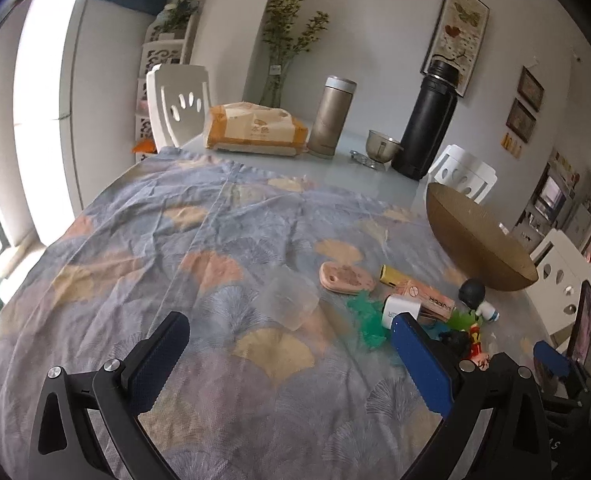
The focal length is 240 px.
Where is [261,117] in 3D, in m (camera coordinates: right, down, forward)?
(-0.065, -0.238, 0.424)

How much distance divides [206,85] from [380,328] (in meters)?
0.895

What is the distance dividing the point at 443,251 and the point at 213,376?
37.1cm

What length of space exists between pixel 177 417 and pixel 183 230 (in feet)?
0.572

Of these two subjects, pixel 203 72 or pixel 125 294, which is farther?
pixel 203 72

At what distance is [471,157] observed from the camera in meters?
0.748

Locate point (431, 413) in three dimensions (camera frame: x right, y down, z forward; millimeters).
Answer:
(111, 138, 133)

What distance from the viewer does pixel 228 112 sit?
40.7cm

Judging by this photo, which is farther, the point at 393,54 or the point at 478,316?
the point at 393,54

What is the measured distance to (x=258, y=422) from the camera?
0.365 ft

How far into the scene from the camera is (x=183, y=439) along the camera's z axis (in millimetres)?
88

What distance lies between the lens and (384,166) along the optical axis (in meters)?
0.667

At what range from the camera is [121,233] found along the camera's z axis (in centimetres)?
19.5

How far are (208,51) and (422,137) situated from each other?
31.40 inches

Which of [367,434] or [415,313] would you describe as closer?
[367,434]

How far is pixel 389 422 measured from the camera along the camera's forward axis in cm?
12.6

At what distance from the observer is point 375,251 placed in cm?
28.9

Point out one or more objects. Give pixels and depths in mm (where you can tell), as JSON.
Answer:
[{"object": "tissue pack", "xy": [251, 129], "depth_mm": 414}, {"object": "clear plastic cup", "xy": [291, 302]}, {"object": "steel flask", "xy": [332, 117], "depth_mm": 491}, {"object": "tall black thermos", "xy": [428, 119], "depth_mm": 545}, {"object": "small metal bowl", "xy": [383, 145], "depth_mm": 629}]
